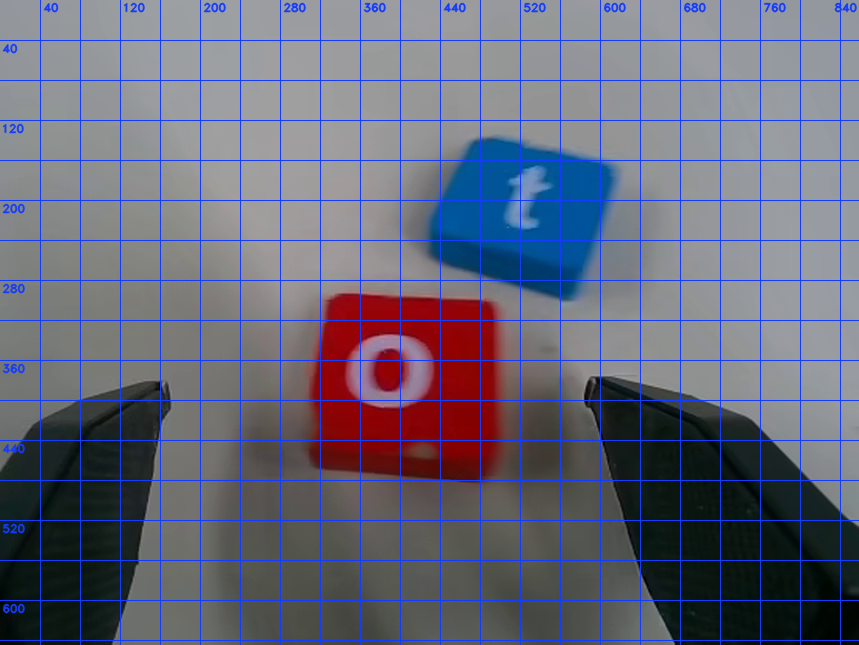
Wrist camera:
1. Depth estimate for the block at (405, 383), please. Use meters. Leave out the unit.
0.106
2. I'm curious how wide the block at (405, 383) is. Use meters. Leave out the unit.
0.032
